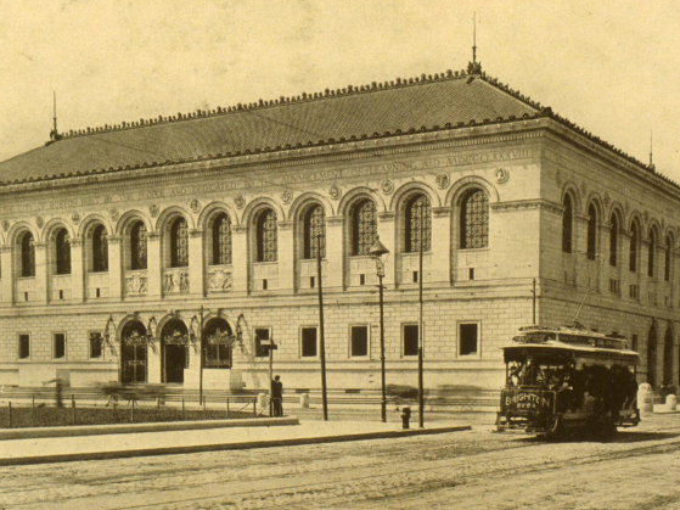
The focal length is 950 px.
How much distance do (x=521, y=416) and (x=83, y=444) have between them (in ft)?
34.4

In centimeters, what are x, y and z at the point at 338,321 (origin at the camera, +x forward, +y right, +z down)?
(4090, -5, 289)

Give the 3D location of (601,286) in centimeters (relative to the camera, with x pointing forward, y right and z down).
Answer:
(4211, 1162, 141)

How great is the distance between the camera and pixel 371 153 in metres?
40.1

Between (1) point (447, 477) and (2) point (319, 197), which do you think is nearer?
(1) point (447, 477)

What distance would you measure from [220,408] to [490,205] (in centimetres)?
1325

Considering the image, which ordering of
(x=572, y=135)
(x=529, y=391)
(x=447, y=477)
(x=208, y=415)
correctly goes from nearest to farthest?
(x=447, y=477), (x=529, y=391), (x=208, y=415), (x=572, y=135)

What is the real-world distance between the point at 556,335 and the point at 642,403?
45.2 ft

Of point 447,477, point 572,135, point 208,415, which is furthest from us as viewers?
point 572,135

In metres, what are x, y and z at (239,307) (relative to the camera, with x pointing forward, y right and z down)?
(43.49, -4.65, 2.41)

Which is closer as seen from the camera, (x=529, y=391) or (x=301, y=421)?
(x=529, y=391)

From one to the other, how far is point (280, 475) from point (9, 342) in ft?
125

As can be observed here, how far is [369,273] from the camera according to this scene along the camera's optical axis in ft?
133

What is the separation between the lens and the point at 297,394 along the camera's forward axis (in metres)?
40.4

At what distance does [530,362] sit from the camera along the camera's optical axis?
78.0 feet

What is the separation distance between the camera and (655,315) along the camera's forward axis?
48422 mm

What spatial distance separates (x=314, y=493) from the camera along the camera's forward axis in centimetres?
1304

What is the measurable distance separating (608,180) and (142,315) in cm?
2284

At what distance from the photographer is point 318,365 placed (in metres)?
41.1

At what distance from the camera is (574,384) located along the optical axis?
23708 millimetres

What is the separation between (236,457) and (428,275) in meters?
21.4

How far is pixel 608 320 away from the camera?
42706 millimetres

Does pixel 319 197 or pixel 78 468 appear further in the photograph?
pixel 319 197
